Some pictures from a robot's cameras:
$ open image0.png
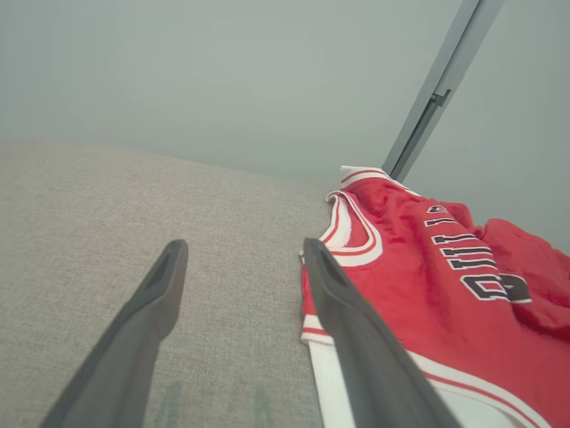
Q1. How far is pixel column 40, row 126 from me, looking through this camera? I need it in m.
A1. approx. 0.60 m

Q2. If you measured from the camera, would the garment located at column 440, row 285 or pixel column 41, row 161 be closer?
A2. the garment located at column 440, row 285

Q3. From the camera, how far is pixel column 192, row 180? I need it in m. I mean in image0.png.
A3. approx. 0.35 m

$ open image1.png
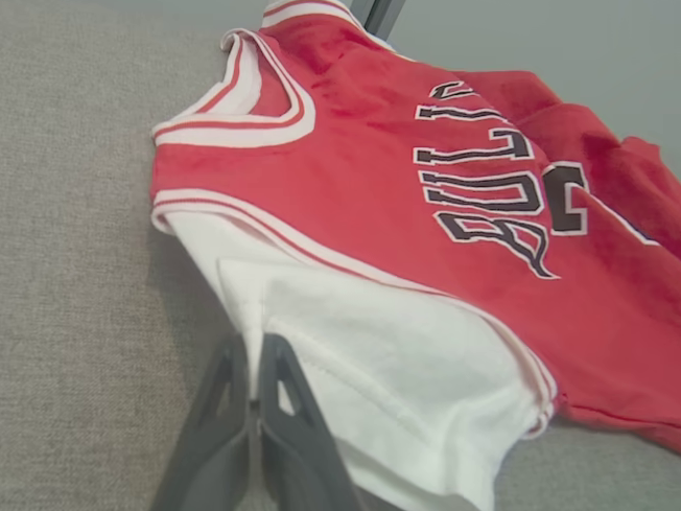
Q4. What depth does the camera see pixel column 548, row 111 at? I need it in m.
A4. approx. 0.33 m

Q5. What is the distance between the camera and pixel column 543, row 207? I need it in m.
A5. approx. 0.29 m

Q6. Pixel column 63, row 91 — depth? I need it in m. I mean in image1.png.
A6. approx. 0.24 m

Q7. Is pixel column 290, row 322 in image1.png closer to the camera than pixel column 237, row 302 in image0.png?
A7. yes

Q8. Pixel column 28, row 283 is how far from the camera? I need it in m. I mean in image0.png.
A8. approx. 0.17 m

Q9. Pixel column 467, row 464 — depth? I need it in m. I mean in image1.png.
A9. approx. 0.16 m

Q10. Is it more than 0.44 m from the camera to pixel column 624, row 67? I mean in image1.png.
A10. yes

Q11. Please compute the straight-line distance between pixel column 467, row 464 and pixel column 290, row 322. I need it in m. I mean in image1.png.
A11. approx. 0.07 m

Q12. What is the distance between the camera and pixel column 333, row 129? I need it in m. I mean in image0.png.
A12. approx. 0.66 m

